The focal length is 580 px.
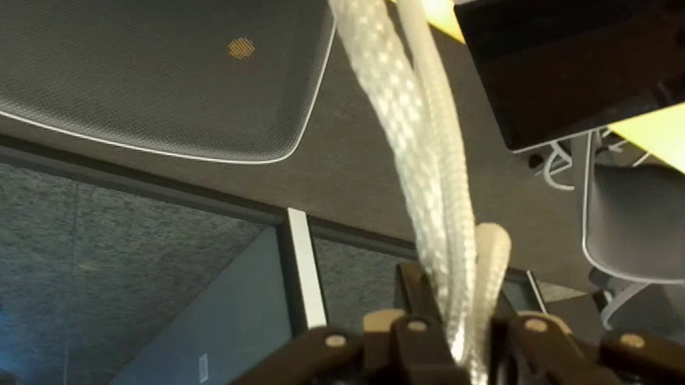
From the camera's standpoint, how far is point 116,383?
377.0cm

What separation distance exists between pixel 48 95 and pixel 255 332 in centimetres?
219.2

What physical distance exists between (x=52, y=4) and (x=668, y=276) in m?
1.155

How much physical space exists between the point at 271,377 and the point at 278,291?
2.452 meters

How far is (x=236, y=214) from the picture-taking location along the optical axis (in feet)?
8.466

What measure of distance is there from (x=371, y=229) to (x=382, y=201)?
9.96 inches

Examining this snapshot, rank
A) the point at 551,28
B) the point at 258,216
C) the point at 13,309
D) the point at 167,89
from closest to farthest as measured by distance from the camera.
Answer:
the point at 167,89 → the point at 551,28 → the point at 258,216 → the point at 13,309

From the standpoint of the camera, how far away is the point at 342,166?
2.471 meters

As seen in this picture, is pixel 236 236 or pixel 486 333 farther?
pixel 236 236

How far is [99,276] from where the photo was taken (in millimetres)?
2833

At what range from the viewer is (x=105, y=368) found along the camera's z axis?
12.155 feet

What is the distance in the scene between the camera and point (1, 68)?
19.53 inches

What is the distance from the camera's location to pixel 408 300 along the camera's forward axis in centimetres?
14.3

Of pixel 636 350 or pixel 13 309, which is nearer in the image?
pixel 636 350

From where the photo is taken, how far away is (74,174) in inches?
87.57

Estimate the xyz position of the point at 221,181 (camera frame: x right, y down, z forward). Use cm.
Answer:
(-51.3, -4.3, 243.6)

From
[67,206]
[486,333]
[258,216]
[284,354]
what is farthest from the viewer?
[258,216]

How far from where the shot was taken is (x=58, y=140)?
2.113m

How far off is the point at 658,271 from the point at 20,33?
1147mm

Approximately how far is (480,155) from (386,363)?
2546mm

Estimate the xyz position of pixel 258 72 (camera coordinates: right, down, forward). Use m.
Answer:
(-0.091, -0.128, 0.628)

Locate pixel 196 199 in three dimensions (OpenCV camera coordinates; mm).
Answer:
(-625, 33, 2469)

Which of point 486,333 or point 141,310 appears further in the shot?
point 141,310
